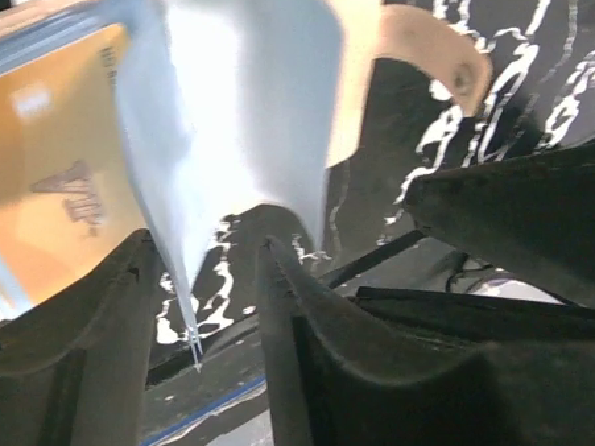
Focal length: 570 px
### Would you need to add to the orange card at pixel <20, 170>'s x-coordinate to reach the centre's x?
yes

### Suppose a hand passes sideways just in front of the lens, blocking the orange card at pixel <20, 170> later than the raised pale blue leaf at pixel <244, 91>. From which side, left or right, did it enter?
right

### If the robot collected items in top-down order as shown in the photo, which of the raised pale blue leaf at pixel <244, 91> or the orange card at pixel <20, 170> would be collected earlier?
the raised pale blue leaf

